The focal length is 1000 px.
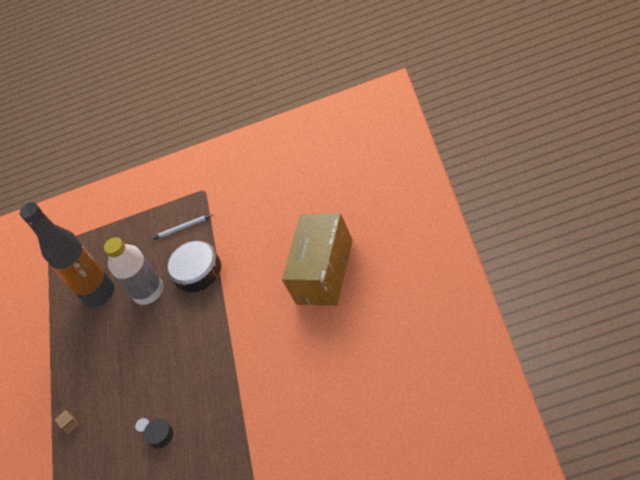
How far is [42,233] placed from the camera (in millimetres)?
1526

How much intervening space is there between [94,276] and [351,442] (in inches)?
20.63

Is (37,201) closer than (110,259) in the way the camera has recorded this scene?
No

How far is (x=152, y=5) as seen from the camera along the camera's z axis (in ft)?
11.237

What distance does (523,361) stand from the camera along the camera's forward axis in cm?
221.4

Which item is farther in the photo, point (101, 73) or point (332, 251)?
point (101, 73)

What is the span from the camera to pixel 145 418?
58.99 inches

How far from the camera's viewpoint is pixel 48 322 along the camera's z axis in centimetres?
167.4

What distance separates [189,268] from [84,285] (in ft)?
0.570

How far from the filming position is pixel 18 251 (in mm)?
1798

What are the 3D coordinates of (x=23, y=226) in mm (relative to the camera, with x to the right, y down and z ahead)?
(-545, -25, 1833)

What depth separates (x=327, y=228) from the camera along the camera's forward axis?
59.98 inches

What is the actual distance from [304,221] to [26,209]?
0.422 m

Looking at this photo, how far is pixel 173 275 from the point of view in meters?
1.606

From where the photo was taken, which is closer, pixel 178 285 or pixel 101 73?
pixel 178 285

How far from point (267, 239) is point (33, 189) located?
161.3cm

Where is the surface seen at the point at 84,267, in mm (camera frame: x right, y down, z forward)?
(-377, 44, 1594)
